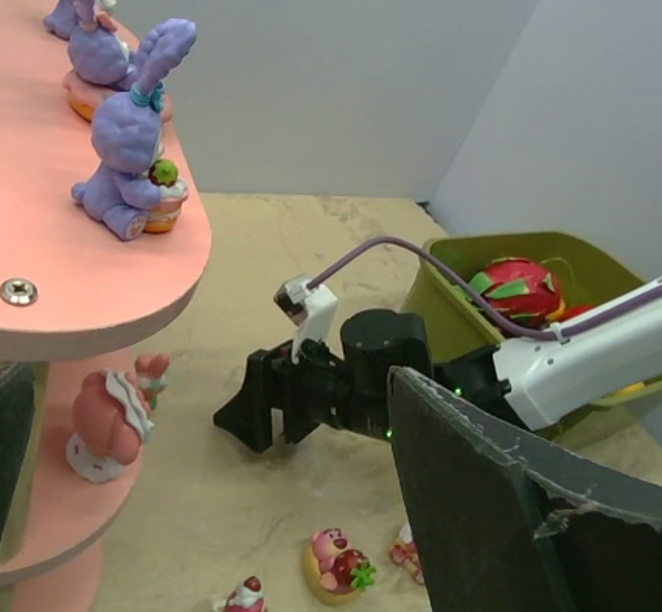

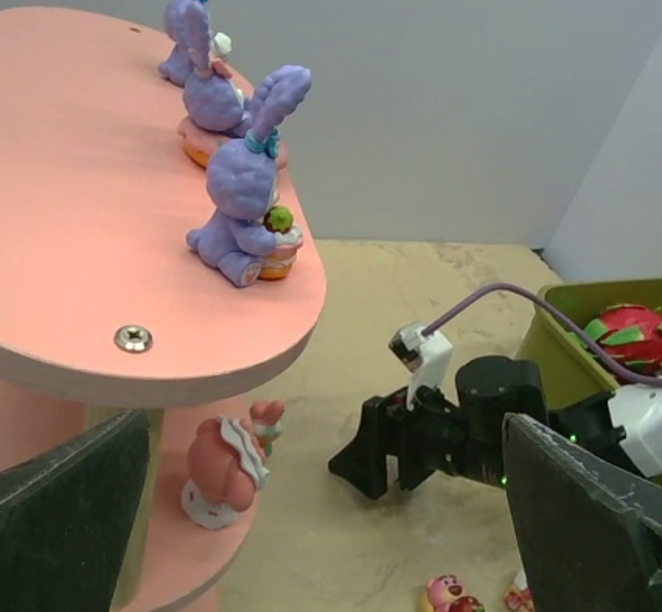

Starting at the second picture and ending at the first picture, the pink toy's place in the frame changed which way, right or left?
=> Left
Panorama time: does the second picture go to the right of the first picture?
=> No
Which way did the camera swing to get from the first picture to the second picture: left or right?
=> Left
